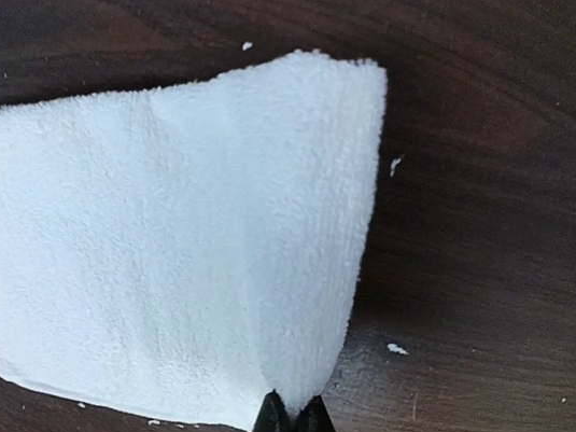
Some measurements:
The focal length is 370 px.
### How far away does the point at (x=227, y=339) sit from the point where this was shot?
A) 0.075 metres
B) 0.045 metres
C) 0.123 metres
C)

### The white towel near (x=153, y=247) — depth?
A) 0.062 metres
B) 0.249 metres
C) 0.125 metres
C)

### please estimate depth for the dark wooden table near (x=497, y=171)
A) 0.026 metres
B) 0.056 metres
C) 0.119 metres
C)

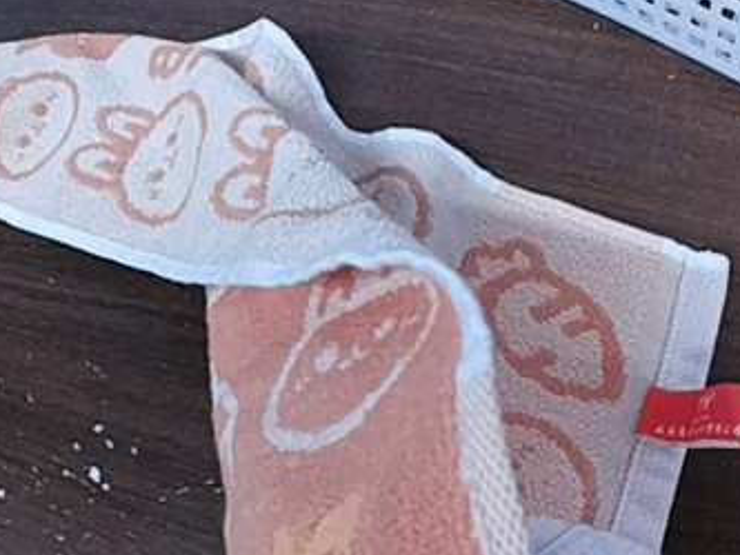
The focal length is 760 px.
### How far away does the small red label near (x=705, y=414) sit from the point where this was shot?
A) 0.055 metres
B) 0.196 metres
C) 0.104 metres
B)

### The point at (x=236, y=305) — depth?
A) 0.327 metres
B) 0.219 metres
B)

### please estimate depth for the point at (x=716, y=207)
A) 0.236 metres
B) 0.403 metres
A)

